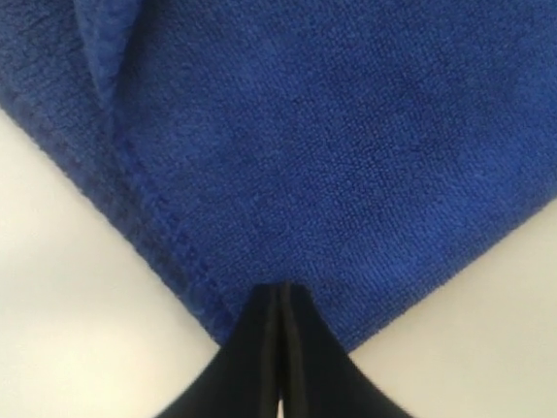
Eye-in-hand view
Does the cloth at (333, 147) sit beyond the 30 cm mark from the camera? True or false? false
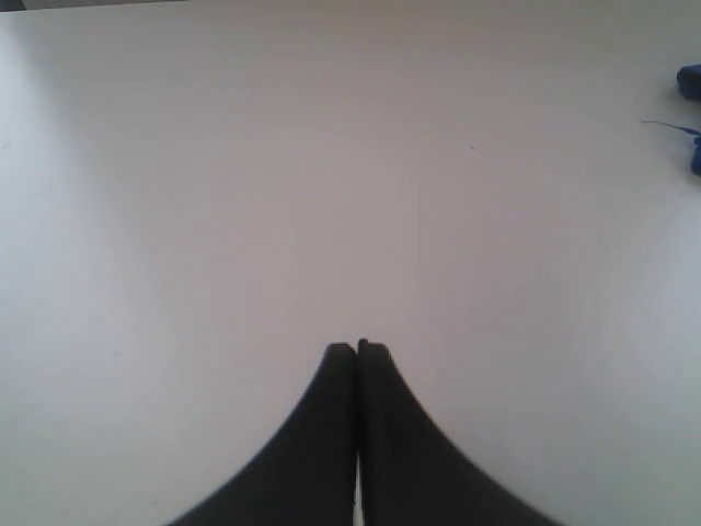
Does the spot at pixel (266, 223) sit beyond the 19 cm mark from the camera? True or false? true
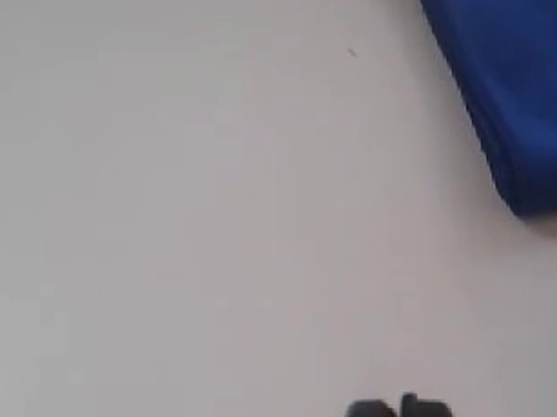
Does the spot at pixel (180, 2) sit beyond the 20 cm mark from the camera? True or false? true
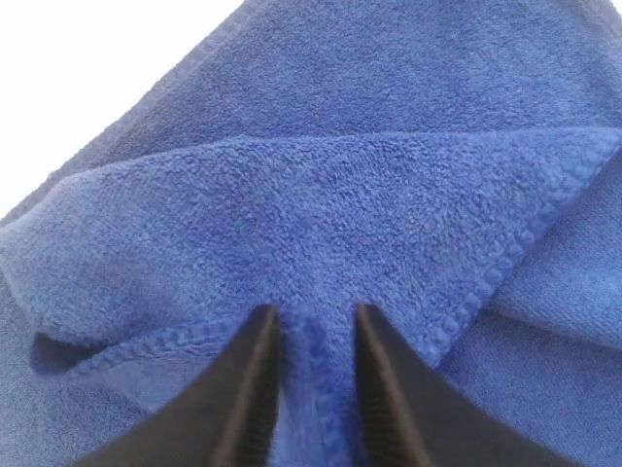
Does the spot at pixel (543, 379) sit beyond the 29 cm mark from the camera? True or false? false
